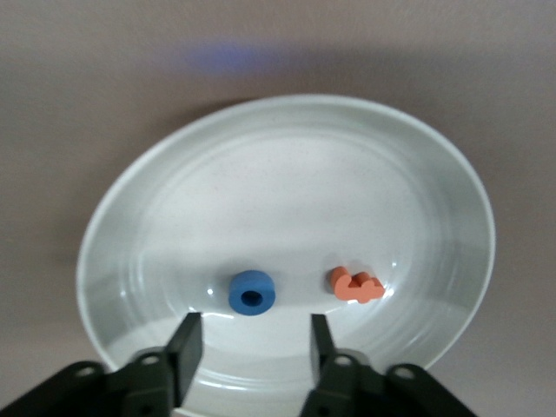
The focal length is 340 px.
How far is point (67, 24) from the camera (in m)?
0.121
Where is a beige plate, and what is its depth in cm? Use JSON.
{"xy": [287, 174], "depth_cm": 15.6}
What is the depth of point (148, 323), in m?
0.180
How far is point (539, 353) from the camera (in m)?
0.248
